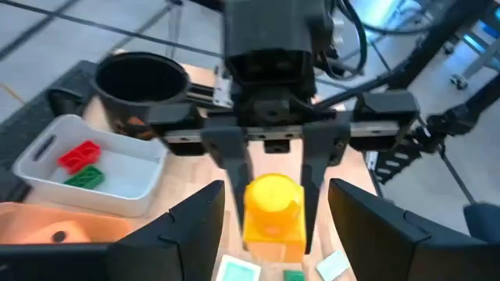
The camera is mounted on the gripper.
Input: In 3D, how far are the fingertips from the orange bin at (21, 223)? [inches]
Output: 17.5 inches
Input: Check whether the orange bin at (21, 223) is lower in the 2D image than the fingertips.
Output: yes
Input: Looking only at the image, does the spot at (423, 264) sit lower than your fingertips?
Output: yes
